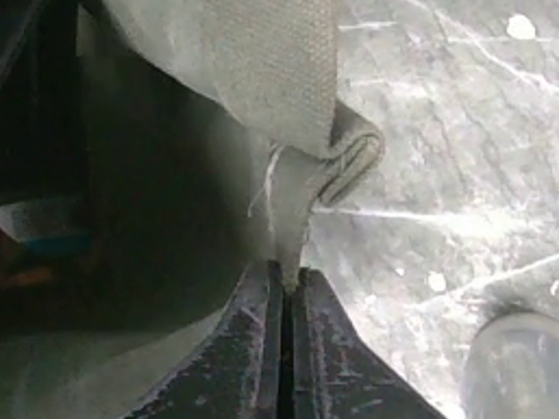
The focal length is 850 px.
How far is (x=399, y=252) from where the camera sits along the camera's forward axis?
0.35m

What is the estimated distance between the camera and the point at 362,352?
0.341ft

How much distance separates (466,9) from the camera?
12.89 inches

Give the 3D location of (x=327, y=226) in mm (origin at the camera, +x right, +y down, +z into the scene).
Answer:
(20, 7, 356)

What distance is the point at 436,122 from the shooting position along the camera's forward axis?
1.108 feet

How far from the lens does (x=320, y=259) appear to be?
1.180 ft

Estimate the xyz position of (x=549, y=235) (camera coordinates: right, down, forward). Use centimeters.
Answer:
(10.6, 1.0, 33.3)

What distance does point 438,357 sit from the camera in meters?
0.35

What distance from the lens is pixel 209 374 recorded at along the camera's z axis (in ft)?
0.31

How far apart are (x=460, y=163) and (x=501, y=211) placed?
0.03m

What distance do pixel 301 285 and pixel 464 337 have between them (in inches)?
9.14

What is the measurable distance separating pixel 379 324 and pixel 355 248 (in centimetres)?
3.4

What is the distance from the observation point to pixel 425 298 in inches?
13.81

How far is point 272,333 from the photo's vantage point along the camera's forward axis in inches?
4.37

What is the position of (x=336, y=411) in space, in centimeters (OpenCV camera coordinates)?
(0.6, 2.0, 8.5)
